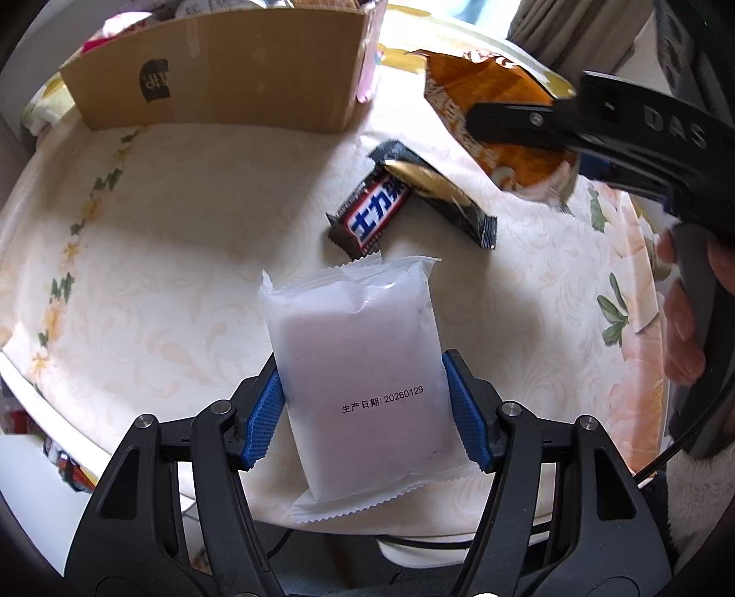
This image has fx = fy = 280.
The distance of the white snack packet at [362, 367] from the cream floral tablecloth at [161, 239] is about 15.9cm.
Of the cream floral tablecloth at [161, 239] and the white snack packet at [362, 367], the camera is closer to the white snack packet.
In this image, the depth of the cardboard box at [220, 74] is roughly 14.0cm.
